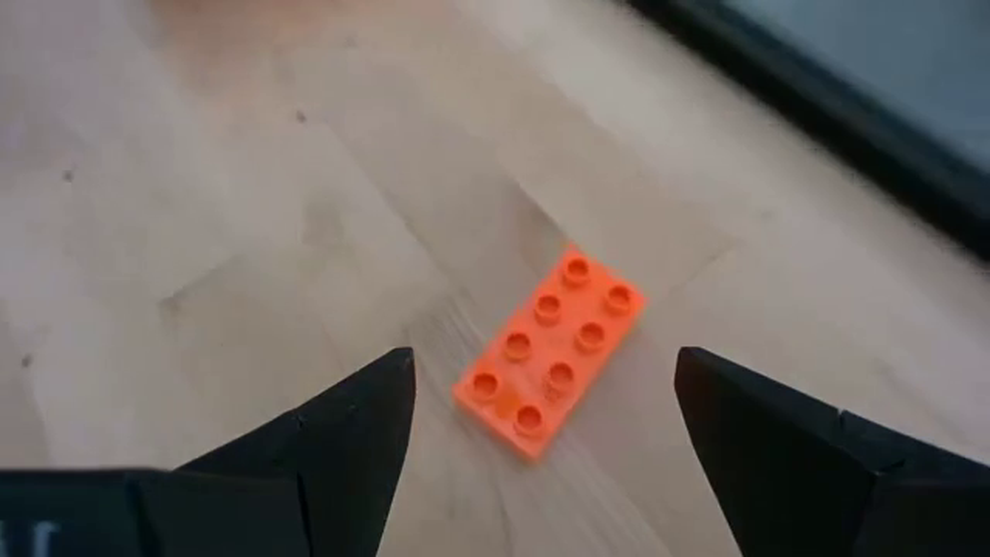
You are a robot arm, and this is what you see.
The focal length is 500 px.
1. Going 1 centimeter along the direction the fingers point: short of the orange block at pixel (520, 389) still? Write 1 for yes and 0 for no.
1
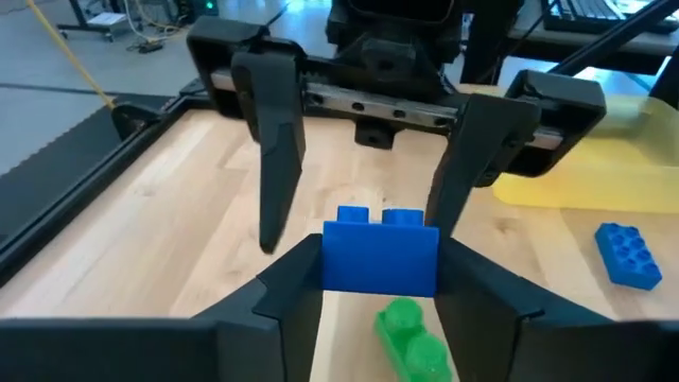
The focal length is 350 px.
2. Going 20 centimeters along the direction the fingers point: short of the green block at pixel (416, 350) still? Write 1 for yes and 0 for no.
0
